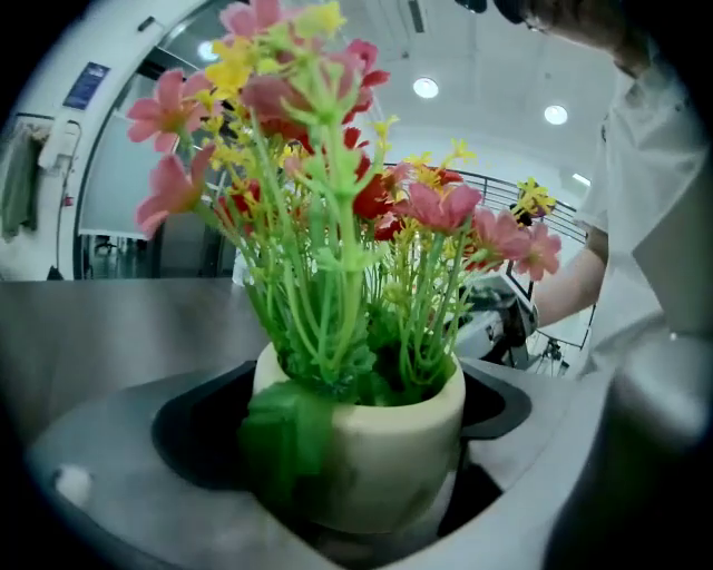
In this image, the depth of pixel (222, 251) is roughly 202 cm.
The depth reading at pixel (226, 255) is 210 cm.
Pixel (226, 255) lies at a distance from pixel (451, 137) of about 578 cm.
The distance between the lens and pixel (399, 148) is 389 cm.
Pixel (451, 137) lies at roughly 334 cm from the camera.
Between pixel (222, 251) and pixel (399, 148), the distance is 485 cm.
